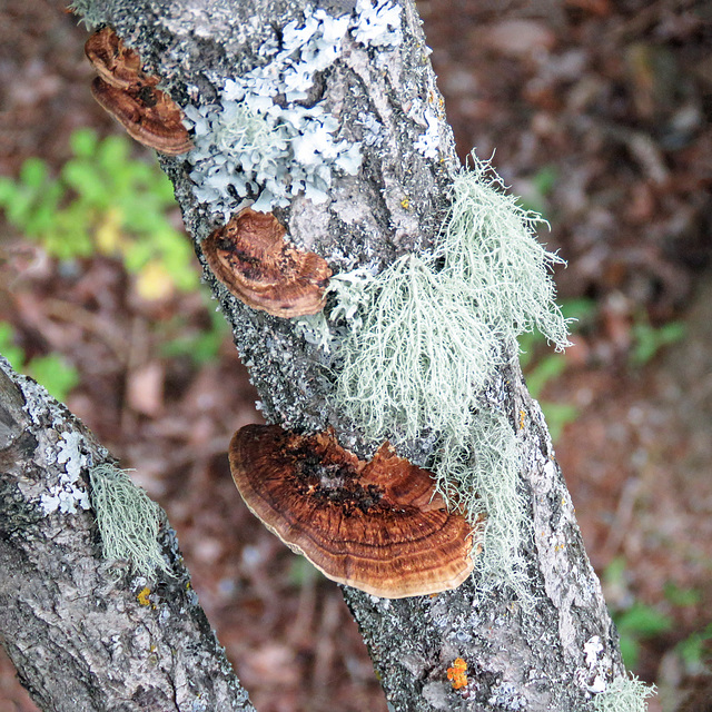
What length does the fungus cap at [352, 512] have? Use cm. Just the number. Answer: 8.5
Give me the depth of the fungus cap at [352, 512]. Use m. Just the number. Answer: 0.308
